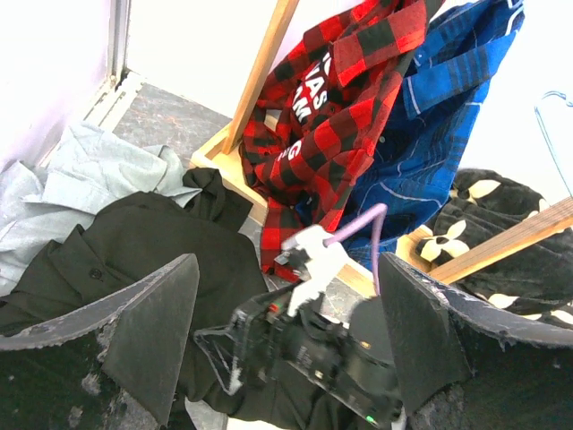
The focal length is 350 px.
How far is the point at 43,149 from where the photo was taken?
578mm

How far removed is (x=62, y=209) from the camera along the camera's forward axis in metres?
0.463

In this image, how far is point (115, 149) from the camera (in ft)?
1.910

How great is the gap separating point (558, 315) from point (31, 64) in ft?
3.585

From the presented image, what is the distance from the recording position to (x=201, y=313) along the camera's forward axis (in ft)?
1.498

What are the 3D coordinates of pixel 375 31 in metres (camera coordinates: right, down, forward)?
(0.094, -0.204, 0.388)

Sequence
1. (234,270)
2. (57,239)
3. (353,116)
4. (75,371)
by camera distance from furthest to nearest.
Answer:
(234,270)
(57,239)
(353,116)
(75,371)

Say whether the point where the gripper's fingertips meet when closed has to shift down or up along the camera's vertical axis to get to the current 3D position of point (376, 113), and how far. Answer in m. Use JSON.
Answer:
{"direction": "up", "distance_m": 0.125}

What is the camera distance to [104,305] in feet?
0.298

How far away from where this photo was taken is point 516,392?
59 mm

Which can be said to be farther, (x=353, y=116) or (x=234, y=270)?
(x=234, y=270)

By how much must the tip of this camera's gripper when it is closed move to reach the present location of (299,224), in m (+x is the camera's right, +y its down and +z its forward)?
(0.016, -0.001, 0.470)

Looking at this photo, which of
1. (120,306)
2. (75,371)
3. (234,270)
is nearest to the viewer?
(75,371)

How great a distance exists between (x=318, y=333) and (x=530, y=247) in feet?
2.145

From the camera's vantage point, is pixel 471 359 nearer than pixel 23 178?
Yes

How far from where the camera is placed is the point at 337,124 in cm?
42.4

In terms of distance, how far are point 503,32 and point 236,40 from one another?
49.6cm

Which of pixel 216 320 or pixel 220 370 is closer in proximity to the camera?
pixel 220 370

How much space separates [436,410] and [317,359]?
0.234 m

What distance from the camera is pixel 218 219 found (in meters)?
0.615

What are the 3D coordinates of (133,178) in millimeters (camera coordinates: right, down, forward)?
(-252, -57, 555)

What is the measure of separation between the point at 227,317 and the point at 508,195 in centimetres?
70.9

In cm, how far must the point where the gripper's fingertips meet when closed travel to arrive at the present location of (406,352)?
5.9

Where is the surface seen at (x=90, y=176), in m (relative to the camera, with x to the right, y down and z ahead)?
(-0.302, -0.056, 0.520)

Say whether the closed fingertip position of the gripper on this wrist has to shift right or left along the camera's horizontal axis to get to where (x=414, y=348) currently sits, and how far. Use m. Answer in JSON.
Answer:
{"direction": "right", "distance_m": 0.039}

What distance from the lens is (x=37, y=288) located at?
39.5 cm

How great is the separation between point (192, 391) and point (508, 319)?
42.1cm
